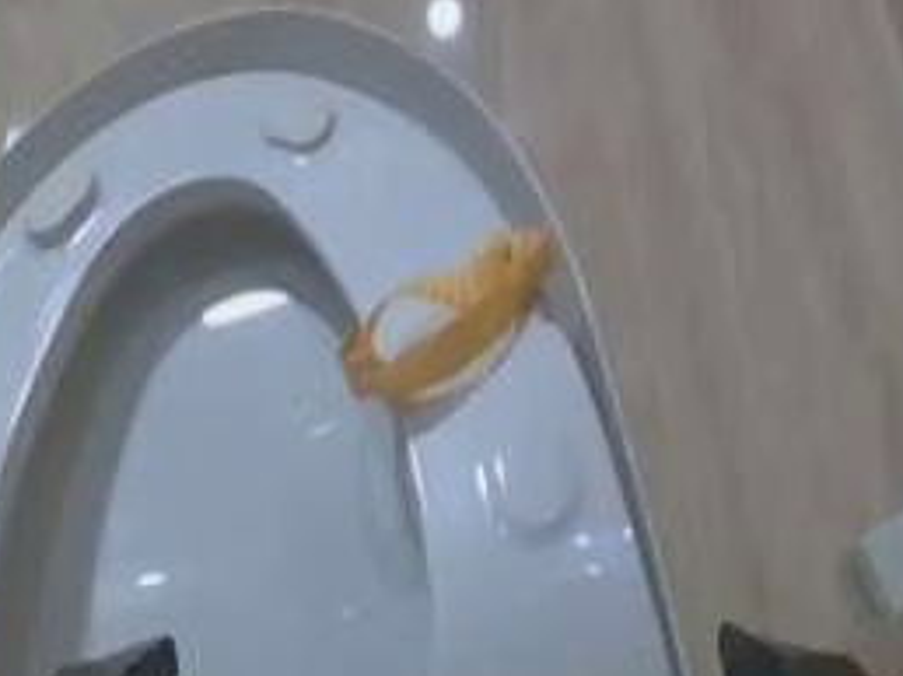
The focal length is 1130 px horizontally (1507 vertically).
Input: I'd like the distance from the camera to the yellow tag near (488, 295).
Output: 19 inches.
